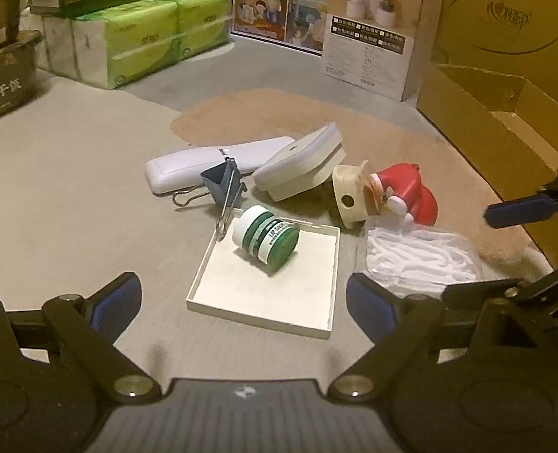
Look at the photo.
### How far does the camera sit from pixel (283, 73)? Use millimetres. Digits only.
498

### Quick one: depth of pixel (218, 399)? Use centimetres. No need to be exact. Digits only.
6

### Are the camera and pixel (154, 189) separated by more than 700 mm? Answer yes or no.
No.

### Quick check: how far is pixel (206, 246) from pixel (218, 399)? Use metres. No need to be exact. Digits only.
0.20

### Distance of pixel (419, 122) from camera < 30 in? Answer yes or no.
Yes.

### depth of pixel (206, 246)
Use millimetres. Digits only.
257

